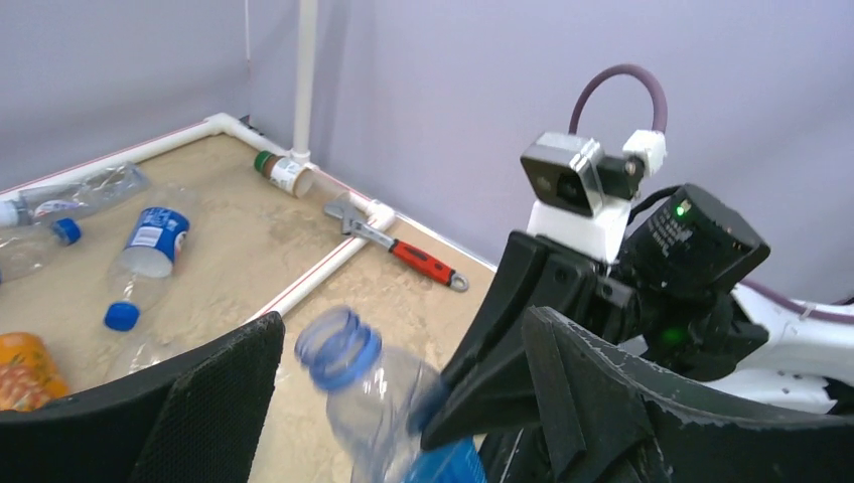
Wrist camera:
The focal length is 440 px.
- How far must the arm move sideways so the gripper is aligned with the blue-labelled bottle at (381, 384)?
- left 15 mm
- What distance separates the blue-labelled bottle at (381, 384) from the camera?
(a) 106 mm
(b) 345 mm
(c) 59 mm
(d) 191 mm
- d
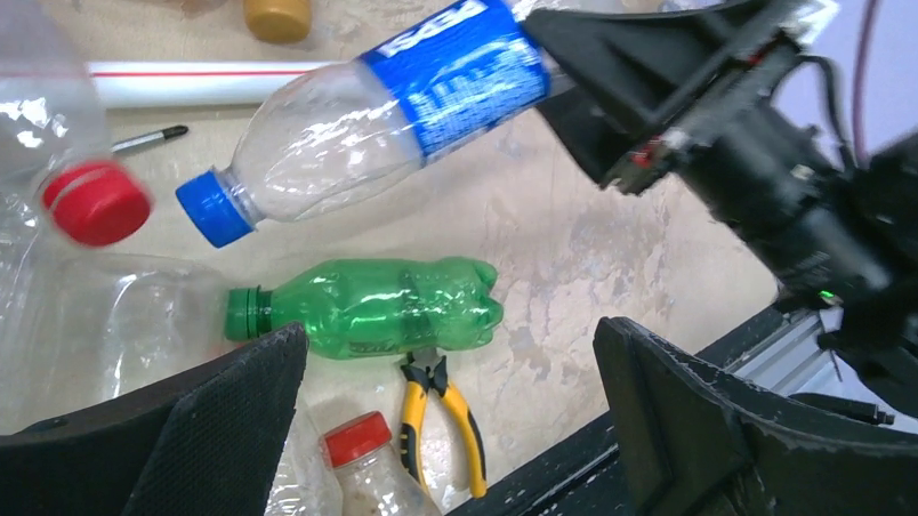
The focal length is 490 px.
- How far must the arm move sideways so the gripper is aligned with the green bottle at (379, 307)?
(a) right 53 mm
(b) left 53 mm
- b
- What distance separates the green bottle at (379, 307) from the camera?
(a) 166 mm
(b) 483 mm
(c) 283 mm
- c
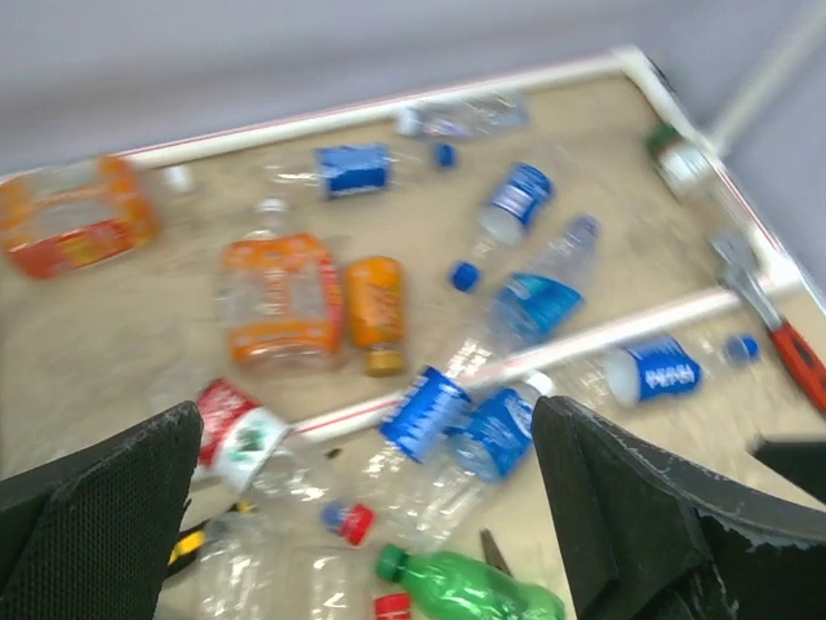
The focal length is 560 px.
- How far must the arm move sideways so the gripper is aligned with the green bottle?
(a) right 53 mm
(b) left 53 mm
- a
- What distance separates the green cap at (391, 556) from the camera?
(a) 347 mm
(b) 685 mm
(c) 487 mm
- c
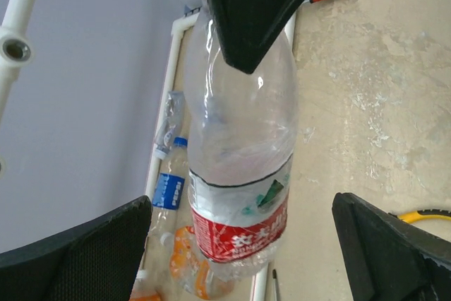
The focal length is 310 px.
- How far must the arm move sideways so the gripper is aligned with the yellow-handled pliers?
(a) right 225 mm
(b) left 225 mm
- a
- What distance separates the yellow-handled pliers from the camera?
(a) 840 mm
(b) 572 mm
(c) 266 mm
(d) 390 mm
- d
